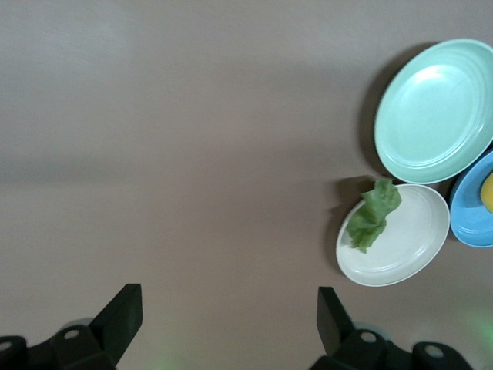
The mint-green plate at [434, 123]: offset from the fingertips, in the hand frame?
Options: 11.1 inches left / 5.2 inches down / 11.3 inches forward | 11.1 inches right / 5.2 inches down / 11.3 inches forward | 11.1 inches right / 5.2 inches up / 11.3 inches forward | 11.1 inches left / 5.2 inches up / 11.3 inches forward
=> 11.1 inches right / 5.2 inches up / 11.3 inches forward
How far past the fingertips, in the pointing direction, is the green lettuce?
Options: 6.5 inches | 10.8 inches | 3.9 inches | 17.9 inches
=> 10.8 inches
Is the green lettuce right of the gripper or left of it?
Options: left | right
=> right
